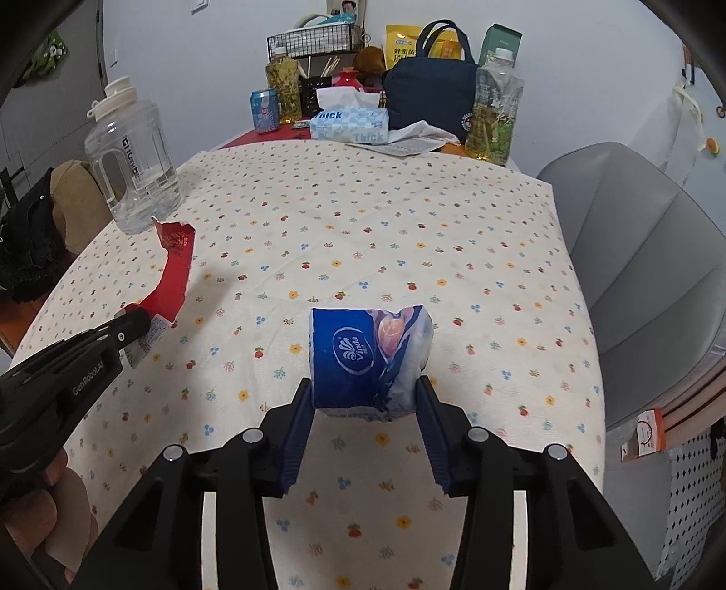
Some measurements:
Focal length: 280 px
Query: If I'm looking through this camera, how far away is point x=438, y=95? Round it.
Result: 0.41 m
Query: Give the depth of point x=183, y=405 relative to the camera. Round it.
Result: 0.15 m
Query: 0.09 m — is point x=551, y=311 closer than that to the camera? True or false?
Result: false
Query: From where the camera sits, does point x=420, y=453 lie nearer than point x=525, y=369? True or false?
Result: true
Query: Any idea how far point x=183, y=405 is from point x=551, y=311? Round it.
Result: 0.29 m
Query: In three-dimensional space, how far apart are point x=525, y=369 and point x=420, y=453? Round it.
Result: 0.10 m
